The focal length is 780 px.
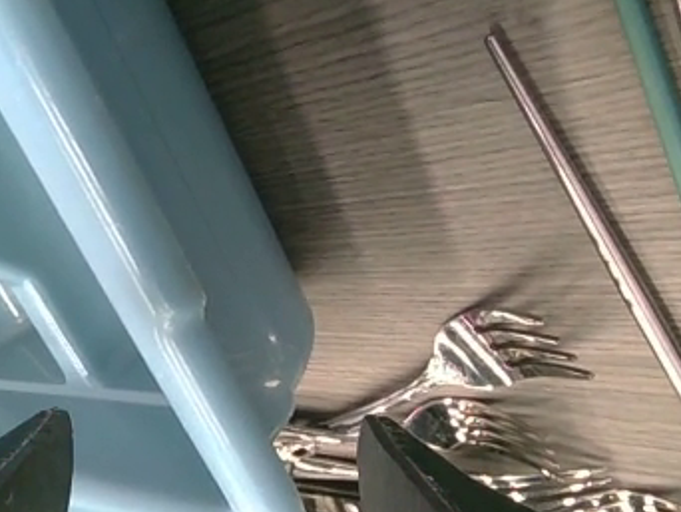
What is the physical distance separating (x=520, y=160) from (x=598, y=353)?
0.195 ft

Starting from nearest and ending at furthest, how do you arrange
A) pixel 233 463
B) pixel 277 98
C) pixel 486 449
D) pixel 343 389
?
pixel 233 463, pixel 277 98, pixel 486 449, pixel 343 389

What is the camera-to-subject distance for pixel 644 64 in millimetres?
175

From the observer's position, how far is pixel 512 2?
0.609 ft

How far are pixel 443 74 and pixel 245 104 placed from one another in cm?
6.7

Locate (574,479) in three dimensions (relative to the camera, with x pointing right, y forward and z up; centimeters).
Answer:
(7.3, 25.2, -7.0)

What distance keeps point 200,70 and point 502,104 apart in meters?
0.096

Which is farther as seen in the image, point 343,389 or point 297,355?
point 343,389

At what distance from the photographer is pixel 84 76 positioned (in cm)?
14.7

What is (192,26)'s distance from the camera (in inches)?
9.32

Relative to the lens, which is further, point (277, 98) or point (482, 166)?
point (277, 98)

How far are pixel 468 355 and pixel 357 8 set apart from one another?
0.351 feet

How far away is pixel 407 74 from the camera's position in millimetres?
209

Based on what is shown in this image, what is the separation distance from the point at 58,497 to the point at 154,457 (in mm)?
112

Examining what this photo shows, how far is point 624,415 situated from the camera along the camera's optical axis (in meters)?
0.230

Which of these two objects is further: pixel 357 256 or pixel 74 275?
pixel 74 275

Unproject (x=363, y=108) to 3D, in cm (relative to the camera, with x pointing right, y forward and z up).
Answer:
(0.6, 22.1, 4.0)

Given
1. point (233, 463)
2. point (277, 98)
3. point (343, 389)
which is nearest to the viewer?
point (233, 463)

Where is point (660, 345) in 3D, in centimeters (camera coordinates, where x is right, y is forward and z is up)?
(7.9, 20.6, -2.3)

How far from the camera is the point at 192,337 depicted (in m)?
0.164

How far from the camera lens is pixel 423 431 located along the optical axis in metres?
0.276

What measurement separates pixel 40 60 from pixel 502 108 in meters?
0.111

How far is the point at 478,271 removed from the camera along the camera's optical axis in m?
0.230
